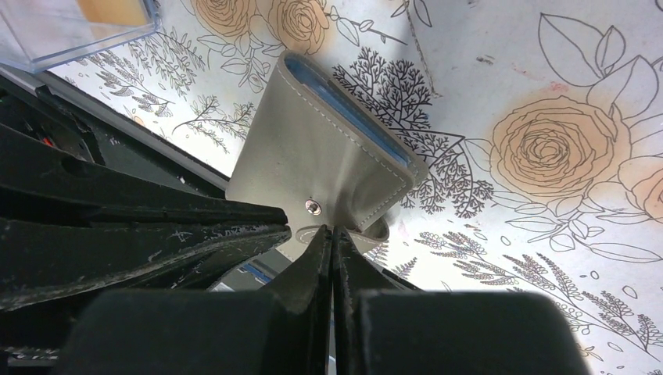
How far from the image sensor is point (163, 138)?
0.240 meters

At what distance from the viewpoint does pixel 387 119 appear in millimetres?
140

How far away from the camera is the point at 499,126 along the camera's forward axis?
0.392 feet

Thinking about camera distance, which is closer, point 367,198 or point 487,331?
point 487,331

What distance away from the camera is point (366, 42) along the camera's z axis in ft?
0.413

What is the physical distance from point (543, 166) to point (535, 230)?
1.21 inches

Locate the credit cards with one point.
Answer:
(113, 9)

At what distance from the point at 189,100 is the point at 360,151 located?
0.124 metres

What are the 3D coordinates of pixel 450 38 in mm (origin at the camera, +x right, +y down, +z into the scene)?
(38, -51, 111)

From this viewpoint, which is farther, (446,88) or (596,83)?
(446,88)

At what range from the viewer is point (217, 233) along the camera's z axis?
0.119 metres

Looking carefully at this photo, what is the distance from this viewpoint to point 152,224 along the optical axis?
0.107 meters

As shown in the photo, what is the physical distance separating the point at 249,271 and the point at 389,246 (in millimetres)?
150

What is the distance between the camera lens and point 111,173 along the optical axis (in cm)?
10.5

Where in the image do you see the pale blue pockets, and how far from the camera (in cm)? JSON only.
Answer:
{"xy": [352, 117], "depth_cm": 13.4}

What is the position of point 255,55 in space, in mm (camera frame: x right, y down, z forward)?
(-37, -63, 155)

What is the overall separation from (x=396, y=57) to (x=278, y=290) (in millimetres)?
92

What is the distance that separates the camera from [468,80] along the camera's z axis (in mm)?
116

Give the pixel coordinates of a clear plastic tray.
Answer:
(47,39)
